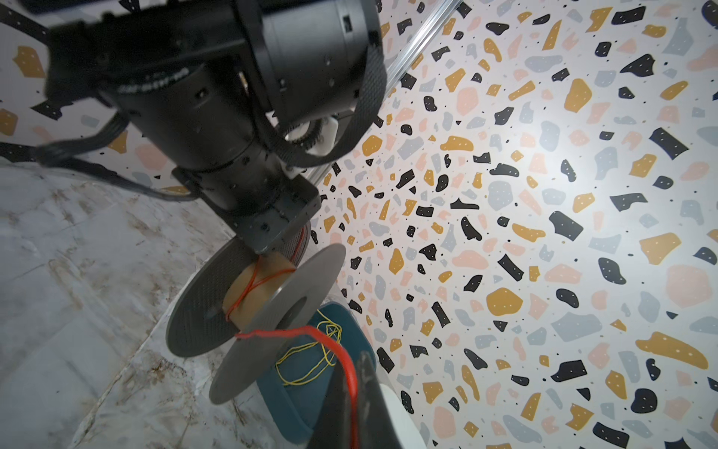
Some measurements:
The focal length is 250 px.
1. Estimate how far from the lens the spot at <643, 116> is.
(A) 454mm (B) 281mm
(A)
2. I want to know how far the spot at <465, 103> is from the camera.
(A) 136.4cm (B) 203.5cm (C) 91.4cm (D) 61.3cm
(D)
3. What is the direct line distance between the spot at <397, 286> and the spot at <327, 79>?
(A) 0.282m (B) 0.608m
(B)
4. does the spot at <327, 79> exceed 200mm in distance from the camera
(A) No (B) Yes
(A)
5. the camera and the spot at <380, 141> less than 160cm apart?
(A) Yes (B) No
(A)
